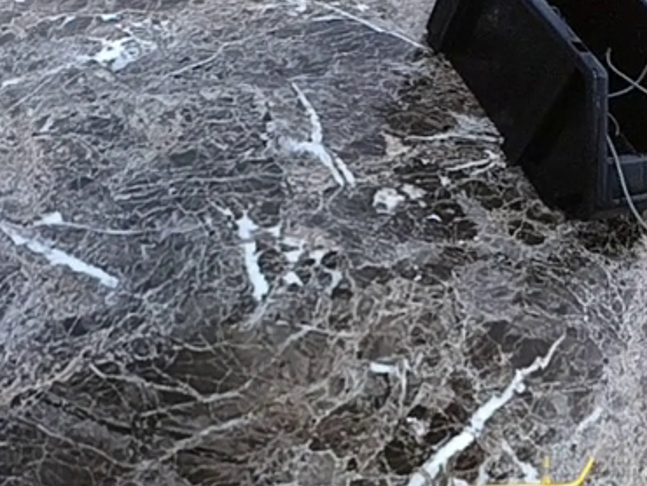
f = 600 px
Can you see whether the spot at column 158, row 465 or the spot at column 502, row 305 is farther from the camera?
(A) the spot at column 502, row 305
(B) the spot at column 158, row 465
(A)

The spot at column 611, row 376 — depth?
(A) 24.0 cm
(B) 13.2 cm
(A)

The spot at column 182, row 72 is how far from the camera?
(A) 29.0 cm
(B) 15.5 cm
(A)

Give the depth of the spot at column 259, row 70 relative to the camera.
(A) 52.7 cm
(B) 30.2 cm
(B)

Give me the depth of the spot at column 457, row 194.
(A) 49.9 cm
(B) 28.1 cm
(B)

